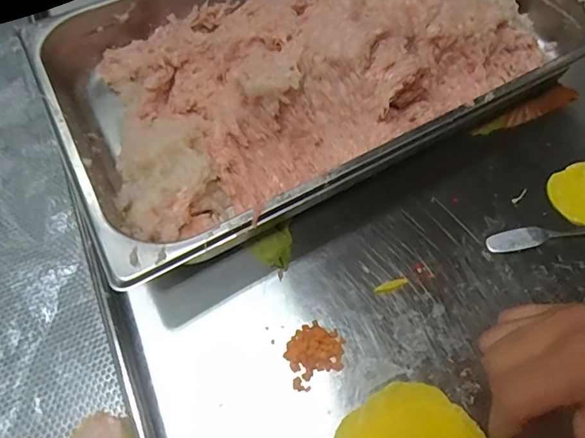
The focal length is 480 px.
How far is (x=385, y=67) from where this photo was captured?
1.287ft

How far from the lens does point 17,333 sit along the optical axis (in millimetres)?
396

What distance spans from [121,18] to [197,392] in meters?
0.382

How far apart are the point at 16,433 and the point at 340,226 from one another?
0.942 ft

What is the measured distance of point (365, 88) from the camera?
39.4cm

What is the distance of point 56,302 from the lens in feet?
1.329

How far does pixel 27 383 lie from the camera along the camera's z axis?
37.8cm

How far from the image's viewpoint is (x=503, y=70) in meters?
0.457

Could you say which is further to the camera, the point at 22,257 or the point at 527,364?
the point at 22,257

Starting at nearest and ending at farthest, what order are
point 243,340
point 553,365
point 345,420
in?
point 553,365 < point 345,420 < point 243,340

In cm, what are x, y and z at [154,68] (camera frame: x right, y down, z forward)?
(-14.1, -15.5, 48.7)

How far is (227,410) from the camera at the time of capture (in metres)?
0.361

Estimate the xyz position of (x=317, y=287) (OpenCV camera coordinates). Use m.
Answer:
(0.021, 0.056, 0.399)

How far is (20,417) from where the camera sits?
36.7 centimetres

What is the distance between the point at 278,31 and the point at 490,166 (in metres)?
0.238

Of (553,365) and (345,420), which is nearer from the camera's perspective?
(553,365)

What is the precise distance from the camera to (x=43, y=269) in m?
0.416

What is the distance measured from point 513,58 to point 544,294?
238mm

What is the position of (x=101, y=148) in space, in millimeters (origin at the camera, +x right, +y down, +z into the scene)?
(-183, -69, 464)

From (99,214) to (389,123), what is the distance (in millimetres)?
242

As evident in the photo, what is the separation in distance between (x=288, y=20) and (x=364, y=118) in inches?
4.72

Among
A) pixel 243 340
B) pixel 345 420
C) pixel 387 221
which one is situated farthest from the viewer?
pixel 387 221
